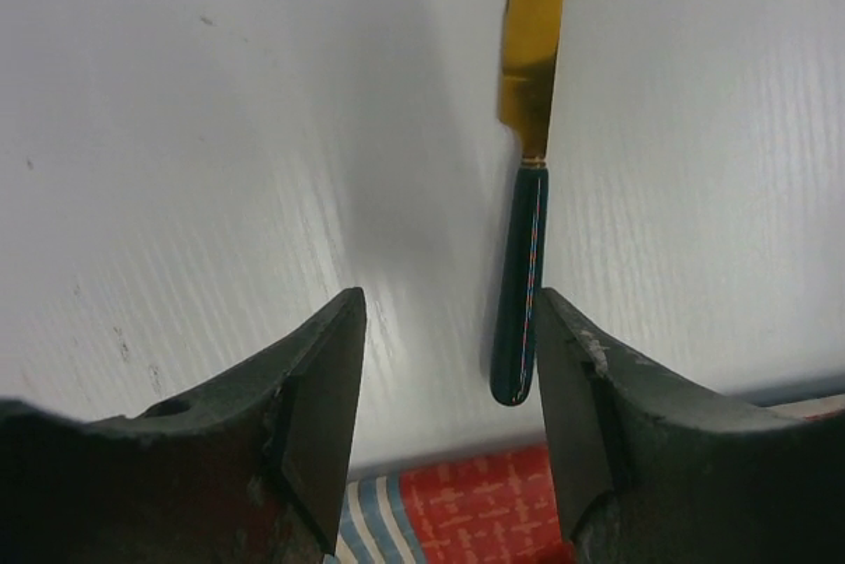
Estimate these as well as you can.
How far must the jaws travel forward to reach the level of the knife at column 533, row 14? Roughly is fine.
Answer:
7 cm or so.
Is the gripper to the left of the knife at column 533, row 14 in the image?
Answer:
yes
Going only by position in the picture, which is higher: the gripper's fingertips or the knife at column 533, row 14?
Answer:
The knife at column 533, row 14 is higher in the picture.
